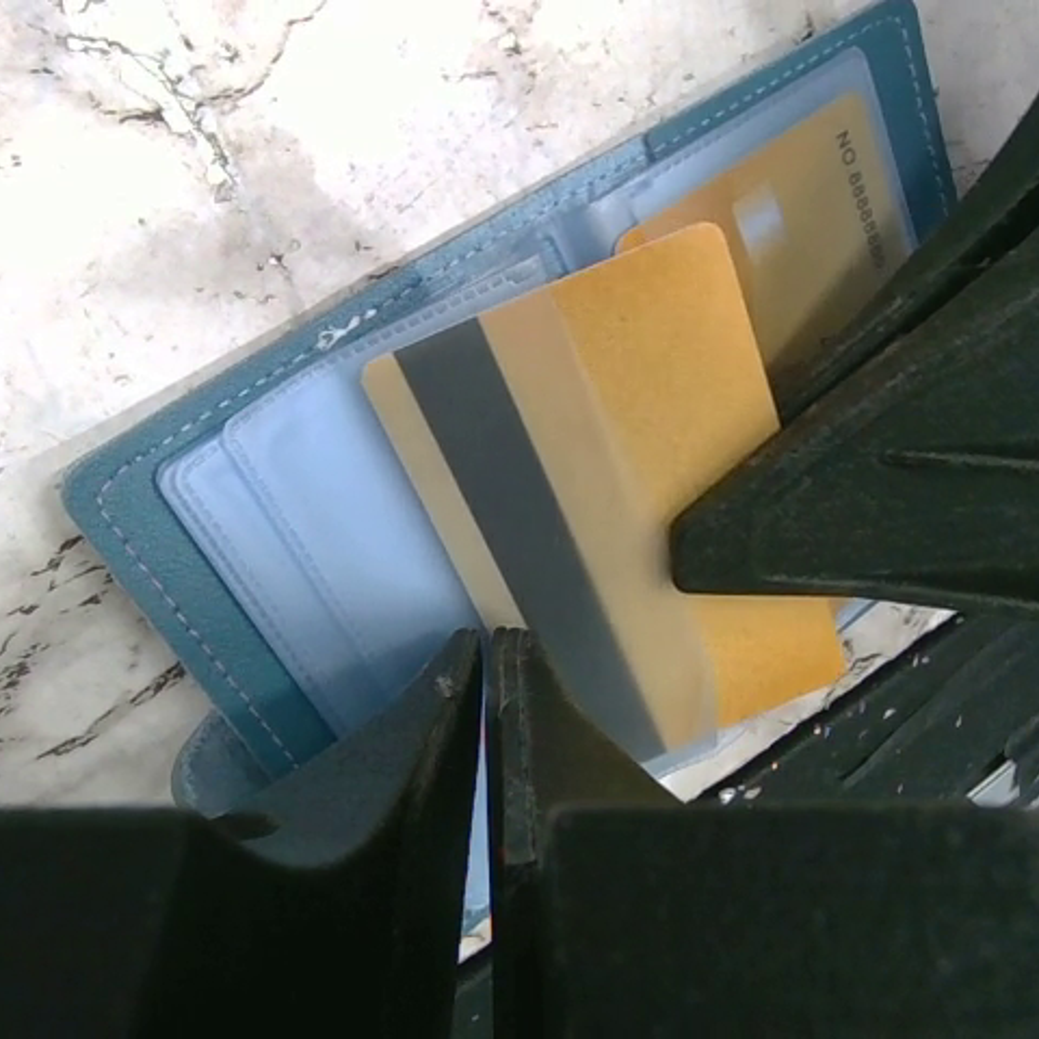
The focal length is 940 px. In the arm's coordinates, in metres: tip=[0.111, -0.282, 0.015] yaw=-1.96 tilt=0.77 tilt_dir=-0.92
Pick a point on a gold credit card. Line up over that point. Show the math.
Gold credit card: pixel (572, 412)
Going straight down, the gripper lands at: (467, 633)
Gap right in the image ≈ 0.012 m
Gap up in the image ≈ 0.037 m
Image right, in the arm's axes = (cos(yaw), sin(yaw)) = (cos(-1.96), sin(-1.96)) = (-0.379, -0.925)
Image up, in the arm's axes = (-sin(yaw), cos(yaw)) = (0.925, -0.379)
Move = gap right · image right + gap up · image up = 0.012 · (-0.379, -0.925) + 0.037 · (0.925, -0.379) = (0.030, -0.025) m
Target = tip + move = (0.111, -0.282) + (0.030, -0.025) = (0.141, -0.307) m
Distance to move = √(0.030² + (-0.025)²) = 0.039 m
Lined up already (within 0.02 m)? 0.039 ≥ 0.02, so no
